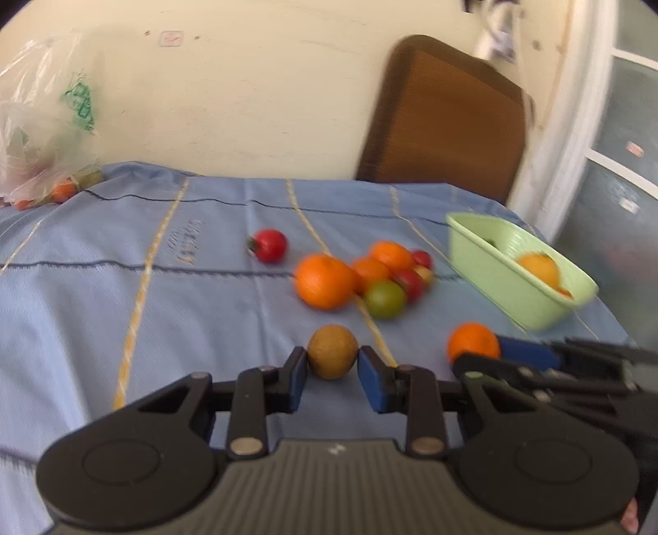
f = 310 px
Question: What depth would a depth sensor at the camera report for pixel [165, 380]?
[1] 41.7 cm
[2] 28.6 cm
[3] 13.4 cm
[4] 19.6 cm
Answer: 3

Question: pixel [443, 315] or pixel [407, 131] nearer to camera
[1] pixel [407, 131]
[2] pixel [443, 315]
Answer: 2

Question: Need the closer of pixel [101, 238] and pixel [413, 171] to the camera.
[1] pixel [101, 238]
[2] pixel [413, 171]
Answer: 1

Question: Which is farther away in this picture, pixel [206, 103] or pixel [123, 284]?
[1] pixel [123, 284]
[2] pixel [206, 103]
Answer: 2

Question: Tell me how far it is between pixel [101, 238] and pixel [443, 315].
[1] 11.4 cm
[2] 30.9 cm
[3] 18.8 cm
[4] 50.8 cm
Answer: 2

